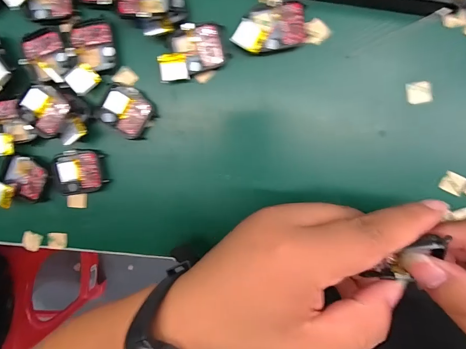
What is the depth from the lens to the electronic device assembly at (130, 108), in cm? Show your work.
Edges: (105, 96), (149, 125)
Actual size across the line of sight ~ 4.5 cm
Apparent size = sqrt((149 - 105)**2 + (125 - 96)**2) = 53 px
Focal length ~ 300 px
Distance = focal length * actual size / apparent size = 300 * 4.5 / 53 = 25.5 cm
